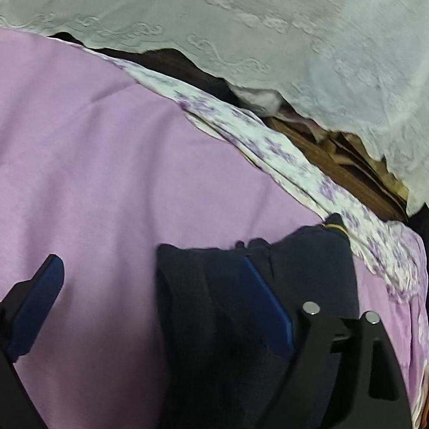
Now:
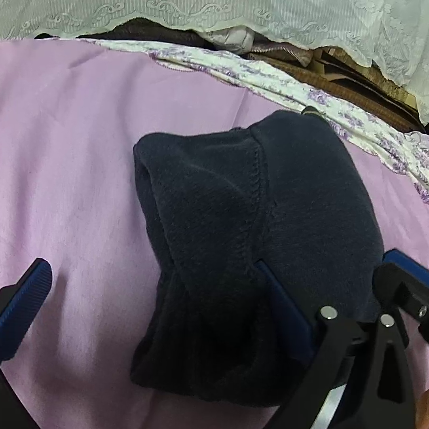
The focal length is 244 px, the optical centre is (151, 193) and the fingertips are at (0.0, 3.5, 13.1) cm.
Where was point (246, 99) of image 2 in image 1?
[268, 190]
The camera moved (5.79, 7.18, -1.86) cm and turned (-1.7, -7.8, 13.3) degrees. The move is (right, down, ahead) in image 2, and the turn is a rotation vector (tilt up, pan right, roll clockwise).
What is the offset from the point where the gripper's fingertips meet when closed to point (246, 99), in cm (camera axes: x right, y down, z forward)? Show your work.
Match in image 1: (268, 190)
Lens distortion: noticeable, but triangulation still works here
With the camera's turn undone = (268, 190) rotated by (1.7, 7.8, -13.3) degrees = (307, 149)
Parallax in x = 307 − 246 = 61 px
Pixels from centre = 307 − 151 = 156 px
Depth = (focal length × move right − pixels from centre × move ahead) ÷ parallax = (244 × 5.79 − 156 × (-1.86)) ÷ 61 = (1412.76 − (-290.16)) ÷ 61 = 1702.92 ÷ 61 = 27.9 cm
Right of the camera ≈ 12.2 cm
Down from the camera ≈ -12.0 cm
From the fingertips = (right, down, depth) − fingertips = (12.2, -12.0, 27.9) − (0.0, 3.5, 13.1) = (12.2, -15.5, 14.8) cm
Would closing now pinch that exact spot? no
